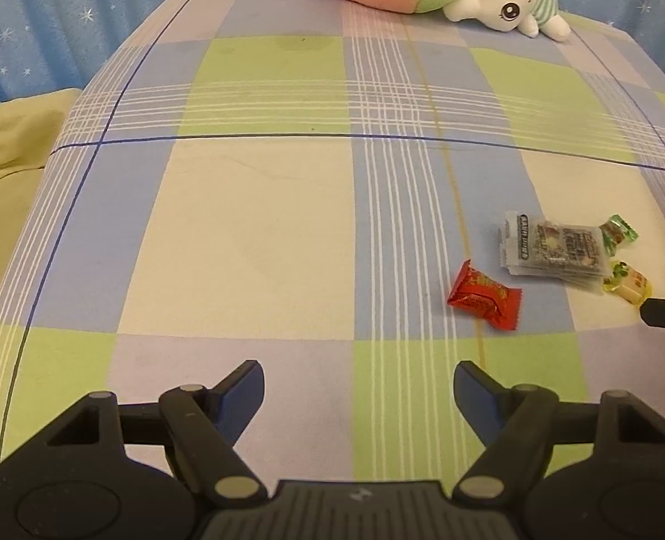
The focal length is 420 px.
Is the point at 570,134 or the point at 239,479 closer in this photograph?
the point at 239,479

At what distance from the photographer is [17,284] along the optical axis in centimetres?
25.1

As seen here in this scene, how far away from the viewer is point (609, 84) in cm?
41.6

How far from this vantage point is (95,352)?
229 mm

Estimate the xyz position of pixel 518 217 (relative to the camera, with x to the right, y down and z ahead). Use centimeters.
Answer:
(12.6, -3.6, 26.5)

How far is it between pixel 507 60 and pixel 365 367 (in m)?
0.40

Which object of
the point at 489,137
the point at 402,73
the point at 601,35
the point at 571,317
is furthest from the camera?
the point at 601,35

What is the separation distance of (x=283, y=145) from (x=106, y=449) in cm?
28.9

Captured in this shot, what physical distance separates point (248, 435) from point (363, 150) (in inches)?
8.87

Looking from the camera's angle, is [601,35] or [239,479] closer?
[239,479]

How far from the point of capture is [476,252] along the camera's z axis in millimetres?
274

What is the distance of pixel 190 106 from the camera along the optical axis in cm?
34.9

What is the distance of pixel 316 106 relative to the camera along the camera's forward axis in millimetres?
349

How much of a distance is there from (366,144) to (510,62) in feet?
0.80

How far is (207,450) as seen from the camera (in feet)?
0.24

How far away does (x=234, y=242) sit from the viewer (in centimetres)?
27.4

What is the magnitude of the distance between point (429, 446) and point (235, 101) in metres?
0.32

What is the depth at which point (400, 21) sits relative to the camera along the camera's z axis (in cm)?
45.2

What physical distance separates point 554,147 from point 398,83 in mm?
161

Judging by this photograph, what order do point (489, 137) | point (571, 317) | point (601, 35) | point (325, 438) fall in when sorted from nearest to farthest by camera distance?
point (325, 438), point (571, 317), point (489, 137), point (601, 35)

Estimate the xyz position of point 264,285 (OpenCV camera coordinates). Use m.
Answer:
(-0.042, 0.010, 0.257)

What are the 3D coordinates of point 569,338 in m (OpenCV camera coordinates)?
(0.154, 0.045, 0.240)

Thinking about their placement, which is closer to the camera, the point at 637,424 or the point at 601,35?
the point at 637,424
